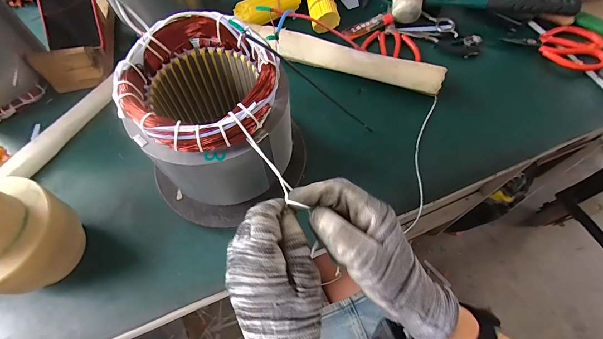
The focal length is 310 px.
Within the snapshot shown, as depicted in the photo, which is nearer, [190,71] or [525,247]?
[190,71]

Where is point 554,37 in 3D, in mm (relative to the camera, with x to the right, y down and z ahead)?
(413, -216, 506)

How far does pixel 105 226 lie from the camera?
0.388m

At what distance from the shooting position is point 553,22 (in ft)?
1.687

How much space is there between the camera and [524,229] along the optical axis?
111.2cm

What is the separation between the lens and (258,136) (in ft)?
0.917

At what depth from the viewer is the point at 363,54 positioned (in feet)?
1.491

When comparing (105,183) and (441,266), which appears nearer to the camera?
(105,183)

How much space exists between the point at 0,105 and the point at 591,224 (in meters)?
1.375

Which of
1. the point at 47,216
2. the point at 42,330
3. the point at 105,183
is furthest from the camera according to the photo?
the point at 105,183

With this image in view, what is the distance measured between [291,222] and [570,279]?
124.7 centimetres

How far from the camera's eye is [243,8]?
0.514m

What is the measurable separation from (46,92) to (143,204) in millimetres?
264

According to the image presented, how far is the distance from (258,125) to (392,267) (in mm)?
159

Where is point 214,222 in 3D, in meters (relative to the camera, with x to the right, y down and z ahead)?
(-0.106, 0.065, 0.376)

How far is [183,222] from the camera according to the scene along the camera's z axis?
39.2cm

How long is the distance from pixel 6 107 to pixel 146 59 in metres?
0.327

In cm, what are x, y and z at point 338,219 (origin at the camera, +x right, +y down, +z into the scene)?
(2.8, 3.8, 23.5)

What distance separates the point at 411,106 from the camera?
0.454m

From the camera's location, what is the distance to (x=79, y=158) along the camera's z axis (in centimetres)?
43.3

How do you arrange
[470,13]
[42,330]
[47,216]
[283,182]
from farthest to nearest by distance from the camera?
[470,13] → [42,330] → [47,216] → [283,182]

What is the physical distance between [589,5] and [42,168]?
1002mm

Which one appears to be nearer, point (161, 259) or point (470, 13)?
point (161, 259)
